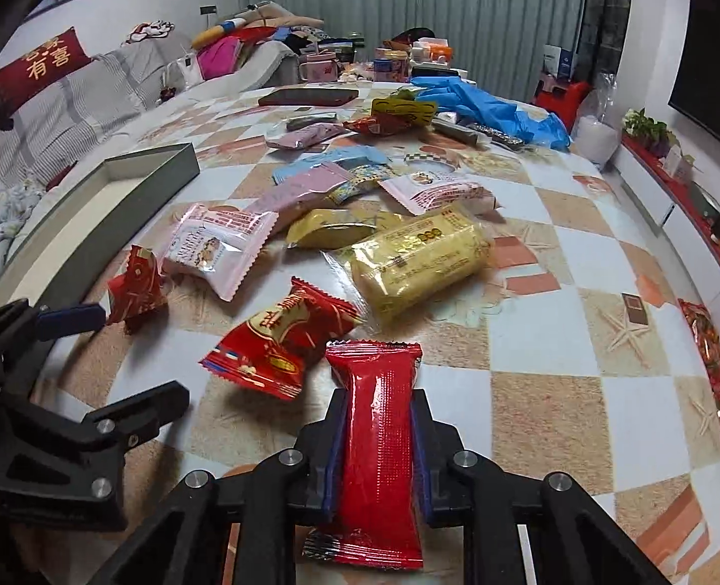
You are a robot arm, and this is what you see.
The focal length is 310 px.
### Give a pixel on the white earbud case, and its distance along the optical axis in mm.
White earbud case not found.

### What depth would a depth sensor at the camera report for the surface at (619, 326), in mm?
141 mm.

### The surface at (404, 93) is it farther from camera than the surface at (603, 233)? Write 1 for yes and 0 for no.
1

